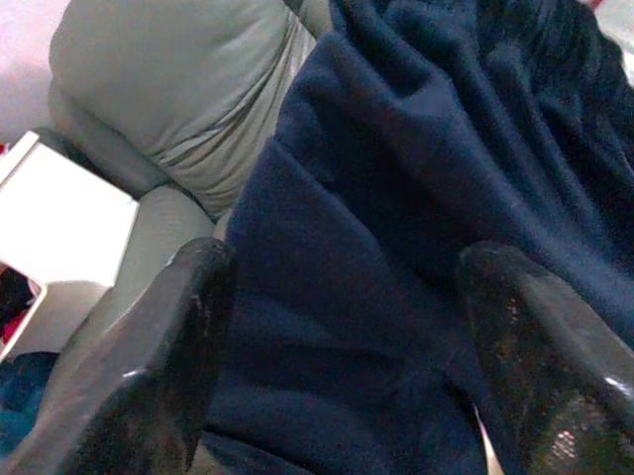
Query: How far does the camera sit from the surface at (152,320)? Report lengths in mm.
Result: 64 mm or so.
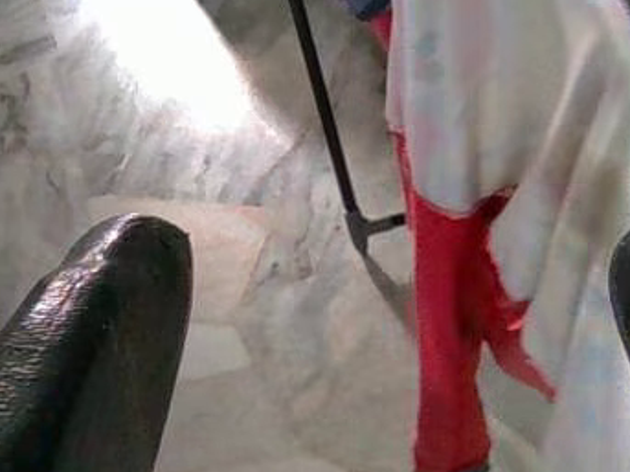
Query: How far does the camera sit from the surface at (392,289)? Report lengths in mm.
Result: 962 mm or so.
